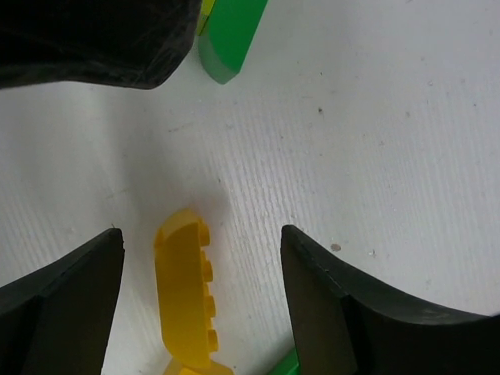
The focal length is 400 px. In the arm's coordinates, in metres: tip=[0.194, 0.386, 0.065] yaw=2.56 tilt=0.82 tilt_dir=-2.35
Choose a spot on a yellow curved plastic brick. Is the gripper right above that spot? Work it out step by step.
Yellow curved plastic brick: at (183, 267)
Spot straight below the gripper: (197, 229)
Offset right in the image: about -0.006 m
Offset up in the image: about -0.015 m
Image right, in the arm's axes = (cos(yaw), sin(yaw)) = (cos(2.56), sin(2.56)) = (-0.836, 0.549)
Image up, in the arm's axes = (-sin(yaw), cos(yaw)) = (-0.549, -0.836)
Move = offset right * image right + offset up * image up = -0.006 * (-0.836, 0.549) + (-0.015) * (-0.549, -0.836) = (0.013, 0.009) m
New position = tip + move = (0.194, 0.386) + (0.013, 0.009) = (0.207, 0.395) m
Length of the move = sqrt(0.013^2 + 0.009^2) = 0.016 m
Lined up (within 0.02 m)? 0.016 < 0.02, so yes
